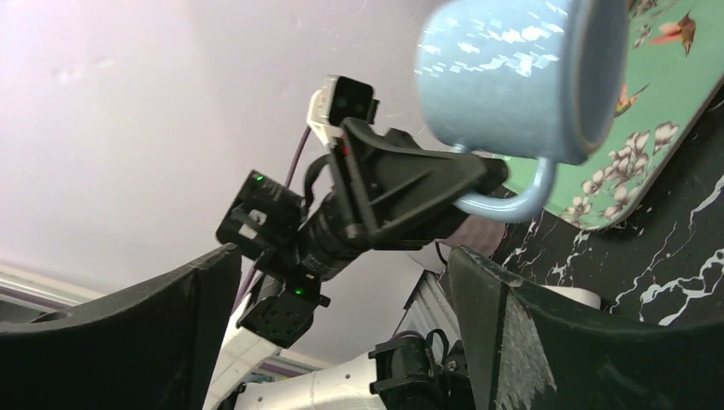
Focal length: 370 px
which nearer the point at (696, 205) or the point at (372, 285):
The point at (696, 205)
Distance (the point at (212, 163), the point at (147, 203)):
140 millimeters
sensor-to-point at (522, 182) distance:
565 millimeters
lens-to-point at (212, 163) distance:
647 millimeters
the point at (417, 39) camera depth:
622 millimeters
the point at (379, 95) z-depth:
643 millimeters
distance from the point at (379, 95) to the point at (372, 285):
369 millimeters
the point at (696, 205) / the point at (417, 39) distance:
458 millimeters
